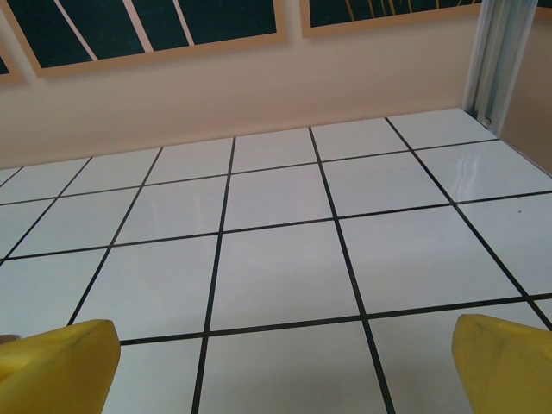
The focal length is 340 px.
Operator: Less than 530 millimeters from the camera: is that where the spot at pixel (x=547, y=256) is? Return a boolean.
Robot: true
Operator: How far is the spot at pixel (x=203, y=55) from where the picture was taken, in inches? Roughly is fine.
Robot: 17 inches
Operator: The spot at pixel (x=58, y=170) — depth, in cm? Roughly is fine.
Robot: 44 centimeters
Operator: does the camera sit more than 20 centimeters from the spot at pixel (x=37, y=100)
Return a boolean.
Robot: true
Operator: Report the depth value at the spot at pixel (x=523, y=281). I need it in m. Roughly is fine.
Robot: 0.22 meters
